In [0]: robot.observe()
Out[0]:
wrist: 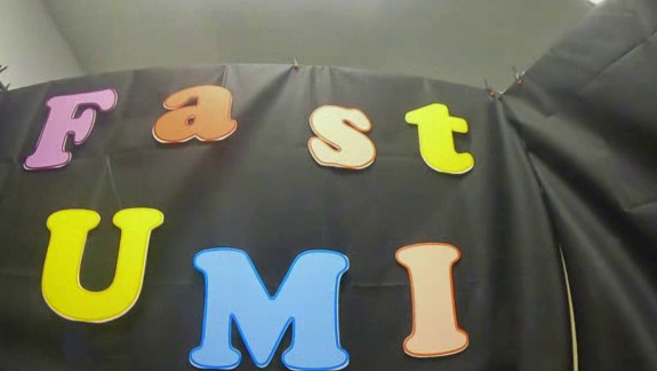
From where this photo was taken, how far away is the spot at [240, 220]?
31.3 in.

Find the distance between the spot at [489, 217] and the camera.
35.4 in.

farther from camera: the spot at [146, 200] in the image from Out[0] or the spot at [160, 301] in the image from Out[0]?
The spot at [146, 200] in the image from Out[0].

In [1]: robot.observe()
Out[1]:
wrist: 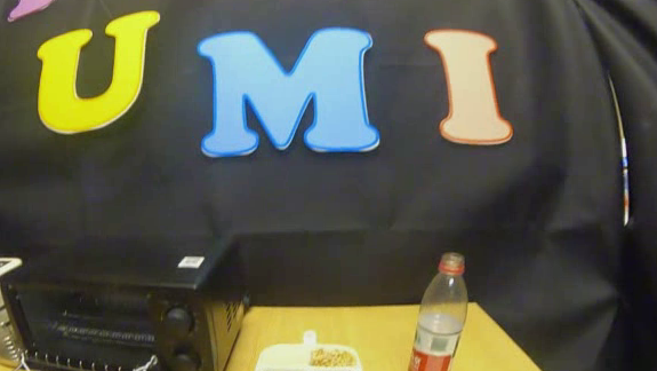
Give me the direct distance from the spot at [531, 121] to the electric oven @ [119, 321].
36.3 in.

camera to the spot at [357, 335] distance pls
23.6 in.

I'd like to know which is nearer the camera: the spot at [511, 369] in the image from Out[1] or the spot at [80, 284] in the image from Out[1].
The spot at [80, 284] in the image from Out[1].

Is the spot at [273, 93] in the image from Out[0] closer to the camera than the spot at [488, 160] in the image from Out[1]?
No.

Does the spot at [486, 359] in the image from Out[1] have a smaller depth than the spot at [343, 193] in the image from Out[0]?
Yes.

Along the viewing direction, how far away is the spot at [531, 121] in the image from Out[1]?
27.4 in.

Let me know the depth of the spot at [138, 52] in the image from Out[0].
88.2 in.

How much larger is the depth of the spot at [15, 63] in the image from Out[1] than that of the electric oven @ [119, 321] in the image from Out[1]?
4.2 in.

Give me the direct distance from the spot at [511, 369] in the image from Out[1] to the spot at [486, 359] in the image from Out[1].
2.0 in.

